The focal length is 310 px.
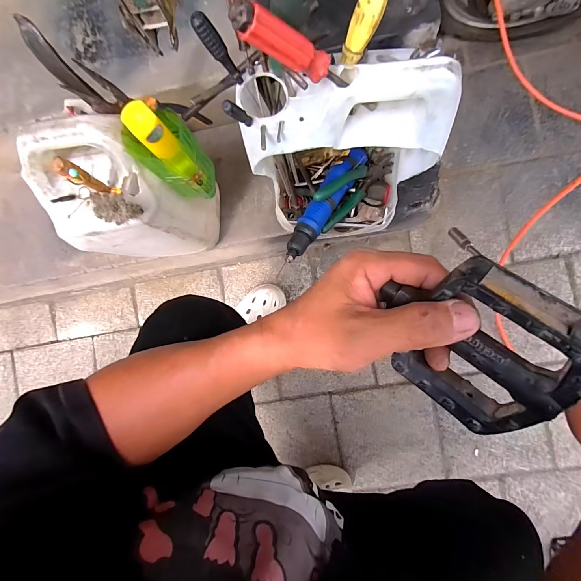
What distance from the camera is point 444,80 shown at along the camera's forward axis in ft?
0.983

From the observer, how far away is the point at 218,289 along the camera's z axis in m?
0.853

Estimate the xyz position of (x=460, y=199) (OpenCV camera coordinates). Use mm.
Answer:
(429, -230, 796)

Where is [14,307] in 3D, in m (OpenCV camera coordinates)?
(-0.786, 0.048, 0.896)

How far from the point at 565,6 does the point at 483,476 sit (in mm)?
1001

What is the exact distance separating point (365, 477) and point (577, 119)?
1015 mm

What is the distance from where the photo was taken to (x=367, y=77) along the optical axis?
303mm

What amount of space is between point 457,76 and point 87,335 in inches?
38.62

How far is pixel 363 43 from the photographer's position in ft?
1.068

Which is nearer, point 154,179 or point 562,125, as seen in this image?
point 154,179

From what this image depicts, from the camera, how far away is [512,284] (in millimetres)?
176

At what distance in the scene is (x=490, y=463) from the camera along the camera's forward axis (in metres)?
0.764

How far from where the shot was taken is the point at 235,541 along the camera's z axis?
0.241 meters

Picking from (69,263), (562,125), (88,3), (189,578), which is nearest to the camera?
(189,578)

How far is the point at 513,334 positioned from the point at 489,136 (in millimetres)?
497

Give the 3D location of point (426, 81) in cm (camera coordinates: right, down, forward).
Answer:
(13.0, -19.9, 30.1)

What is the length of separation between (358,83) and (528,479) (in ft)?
3.077

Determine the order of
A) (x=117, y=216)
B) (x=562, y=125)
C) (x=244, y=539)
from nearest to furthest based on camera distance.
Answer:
(x=244, y=539)
(x=117, y=216)
(x=562, y=125)

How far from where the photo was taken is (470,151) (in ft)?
2.602

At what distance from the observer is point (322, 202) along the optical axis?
0.521m

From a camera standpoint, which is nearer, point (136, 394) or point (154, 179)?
point (136, 394)

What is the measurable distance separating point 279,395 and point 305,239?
1.579ft
